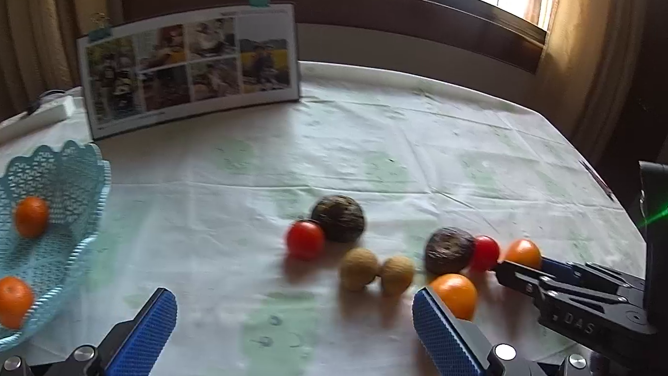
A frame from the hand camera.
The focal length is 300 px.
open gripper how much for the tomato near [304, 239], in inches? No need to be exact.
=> ~1 inch
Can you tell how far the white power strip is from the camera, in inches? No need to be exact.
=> ~14 inches
